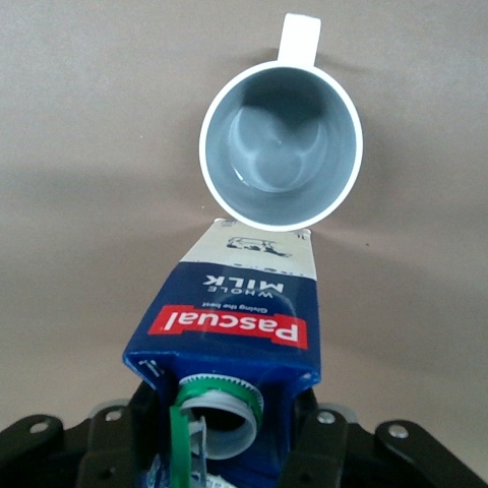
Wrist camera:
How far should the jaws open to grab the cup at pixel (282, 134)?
77 mm

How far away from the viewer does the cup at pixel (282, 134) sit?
277 mm

